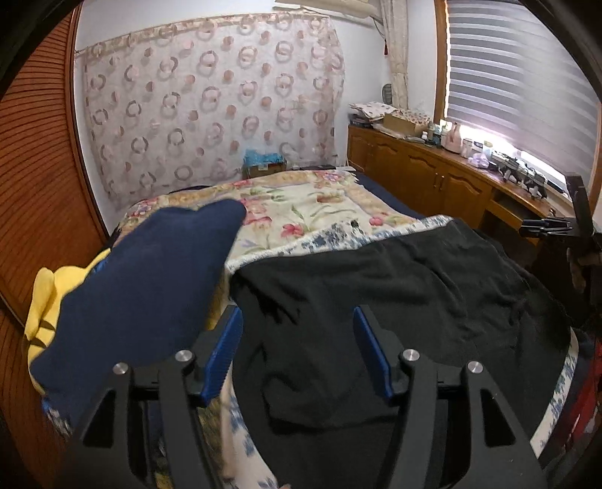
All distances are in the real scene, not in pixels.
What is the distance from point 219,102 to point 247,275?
1.810 metres

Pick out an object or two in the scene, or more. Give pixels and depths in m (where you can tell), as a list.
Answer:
- navy garment (149,286): 0.159 m
- black garment (376,286): 0.262 m
- black fixture (575,222)

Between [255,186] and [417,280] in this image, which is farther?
[255,186]

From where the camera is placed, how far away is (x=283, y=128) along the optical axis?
5.961 feet

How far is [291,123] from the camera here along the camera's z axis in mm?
1813

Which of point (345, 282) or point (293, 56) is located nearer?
point (345, 282)

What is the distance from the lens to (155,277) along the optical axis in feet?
0.540

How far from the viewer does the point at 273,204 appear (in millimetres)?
1095

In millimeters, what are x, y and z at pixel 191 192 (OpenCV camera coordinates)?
(-614, -326, 1190)

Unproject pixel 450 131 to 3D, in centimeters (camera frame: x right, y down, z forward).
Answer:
(112.4, -87.4, 126.8)

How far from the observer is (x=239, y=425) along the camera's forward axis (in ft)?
0.534

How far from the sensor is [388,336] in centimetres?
8.3

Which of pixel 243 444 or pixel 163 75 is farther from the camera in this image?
pixel 163 75

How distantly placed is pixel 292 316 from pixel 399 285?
13.9 centimetres

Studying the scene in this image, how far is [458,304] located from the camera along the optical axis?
0.253 metres

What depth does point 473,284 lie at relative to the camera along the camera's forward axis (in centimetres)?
27.8

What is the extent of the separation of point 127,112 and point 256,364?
2017 millimetres

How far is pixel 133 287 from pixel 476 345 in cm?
36.5
